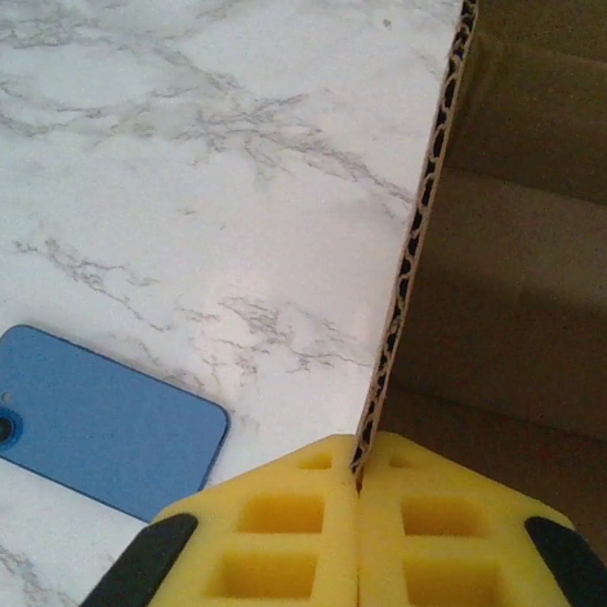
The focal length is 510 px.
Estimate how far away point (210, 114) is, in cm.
35.2
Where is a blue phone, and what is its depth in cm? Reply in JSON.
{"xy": [126, 438], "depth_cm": 28.1}
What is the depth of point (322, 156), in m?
0.343
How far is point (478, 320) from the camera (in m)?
0.264
